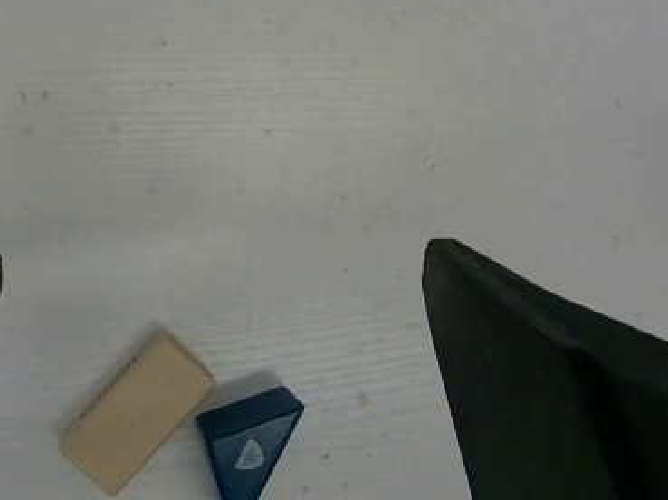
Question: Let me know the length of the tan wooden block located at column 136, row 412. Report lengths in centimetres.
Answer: about 6.0 centimetres

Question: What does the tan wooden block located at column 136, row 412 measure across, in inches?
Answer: about 1.2 inches

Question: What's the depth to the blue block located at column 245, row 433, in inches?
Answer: about 10.5 inches

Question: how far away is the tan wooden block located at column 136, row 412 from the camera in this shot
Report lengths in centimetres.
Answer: about 27.3 centimetres

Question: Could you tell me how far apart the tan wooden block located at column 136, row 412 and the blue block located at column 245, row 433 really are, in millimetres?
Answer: about 43 millimetres

